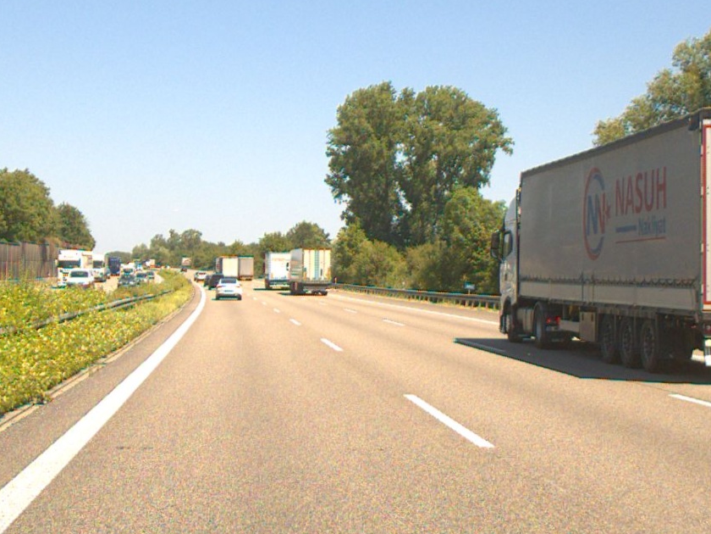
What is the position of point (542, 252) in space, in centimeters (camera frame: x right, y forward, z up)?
(438, 3249, 33)

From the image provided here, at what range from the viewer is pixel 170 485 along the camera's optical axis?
33.4 feet

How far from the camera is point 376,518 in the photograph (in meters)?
8.98

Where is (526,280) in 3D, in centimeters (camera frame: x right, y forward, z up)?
(421, 3402, -34)

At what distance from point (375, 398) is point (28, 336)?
8201 millimetres

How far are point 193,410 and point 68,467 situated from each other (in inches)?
198

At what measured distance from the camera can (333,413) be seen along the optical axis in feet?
53.2

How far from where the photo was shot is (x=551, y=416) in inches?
631

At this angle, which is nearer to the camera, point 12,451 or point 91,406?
point 12,451

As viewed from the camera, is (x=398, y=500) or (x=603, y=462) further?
(x=603, y=462)

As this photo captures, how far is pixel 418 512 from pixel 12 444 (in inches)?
195

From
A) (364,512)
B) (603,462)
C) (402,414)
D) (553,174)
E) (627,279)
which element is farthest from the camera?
(553,174)

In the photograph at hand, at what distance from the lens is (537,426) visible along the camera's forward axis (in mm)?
14784

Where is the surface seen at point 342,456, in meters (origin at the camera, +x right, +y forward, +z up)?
(-0.12, 12.20, -1.61)

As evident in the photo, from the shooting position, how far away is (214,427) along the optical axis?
1449cm

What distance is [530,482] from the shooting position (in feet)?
35.2

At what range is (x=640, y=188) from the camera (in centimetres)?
2473

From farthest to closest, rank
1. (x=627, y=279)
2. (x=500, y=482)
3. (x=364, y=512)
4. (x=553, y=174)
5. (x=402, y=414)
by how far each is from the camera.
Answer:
(x=553, y=174), (x=627, y=279), (x=402, y=414), (x=500, y=482), (x=364, y=512)

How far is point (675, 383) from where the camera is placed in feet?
69.9

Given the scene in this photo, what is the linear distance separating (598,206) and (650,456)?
51.2 feet

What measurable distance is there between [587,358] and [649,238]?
185 inches

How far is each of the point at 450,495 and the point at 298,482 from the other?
122 cm

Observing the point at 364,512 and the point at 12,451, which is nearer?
the point at 364,512
